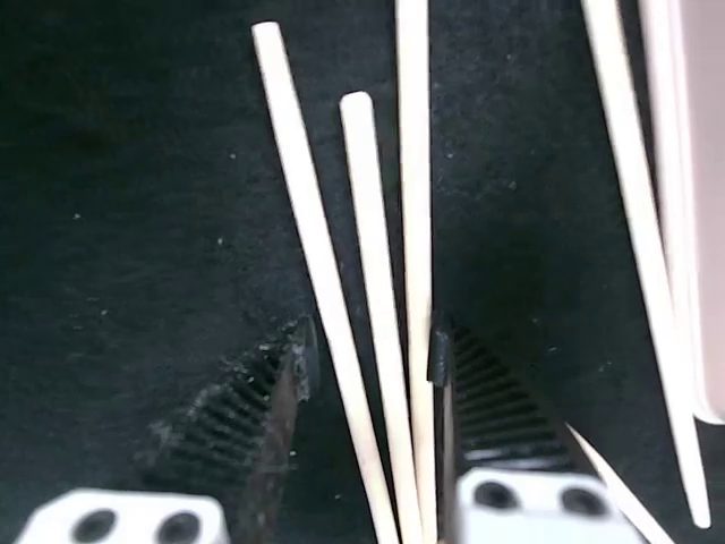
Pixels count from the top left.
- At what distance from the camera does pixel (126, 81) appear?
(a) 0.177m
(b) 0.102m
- b
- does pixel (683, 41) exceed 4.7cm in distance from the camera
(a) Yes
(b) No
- a
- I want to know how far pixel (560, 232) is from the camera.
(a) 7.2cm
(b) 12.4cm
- b
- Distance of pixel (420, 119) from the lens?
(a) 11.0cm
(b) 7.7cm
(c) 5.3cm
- a
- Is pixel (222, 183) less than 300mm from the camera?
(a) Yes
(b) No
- a
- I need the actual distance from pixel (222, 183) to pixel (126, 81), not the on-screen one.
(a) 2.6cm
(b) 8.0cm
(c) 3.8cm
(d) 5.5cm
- a
